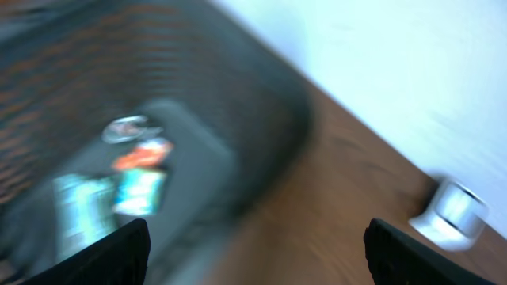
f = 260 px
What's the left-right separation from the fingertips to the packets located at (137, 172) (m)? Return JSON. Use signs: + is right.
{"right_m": -0.203}
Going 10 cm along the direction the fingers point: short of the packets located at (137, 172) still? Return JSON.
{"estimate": true}
